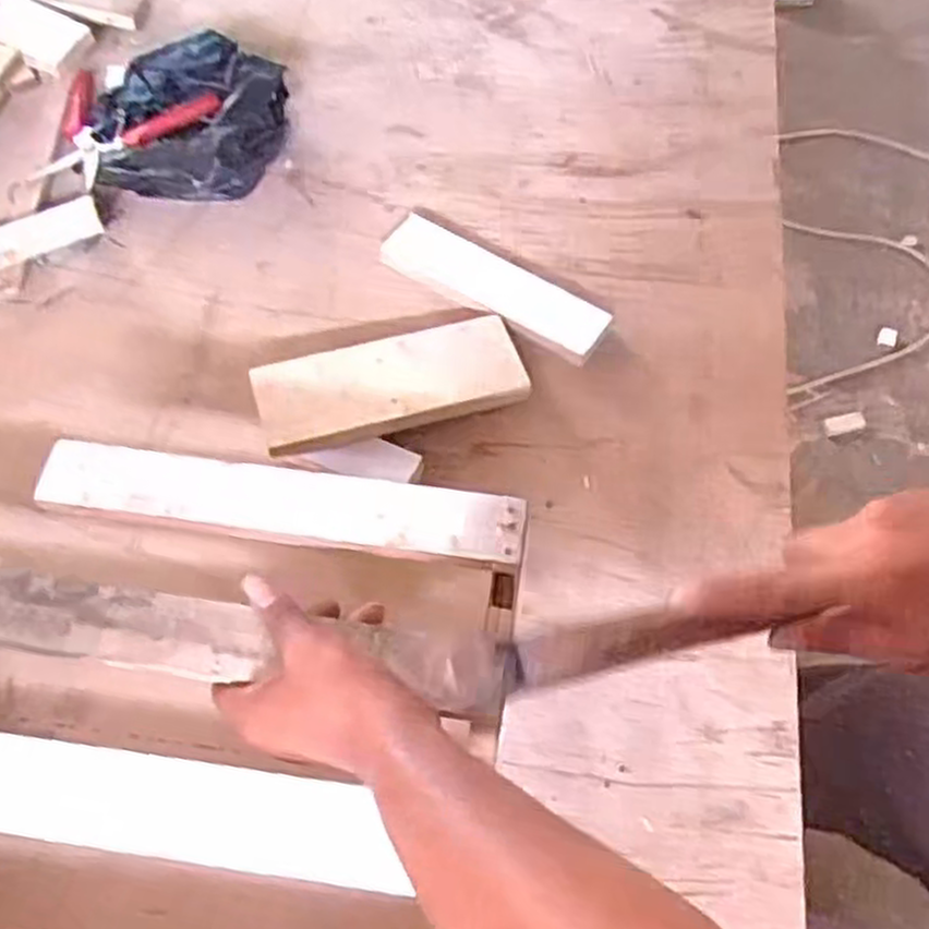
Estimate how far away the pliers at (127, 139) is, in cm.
80.2
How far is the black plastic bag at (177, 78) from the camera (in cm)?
77.3
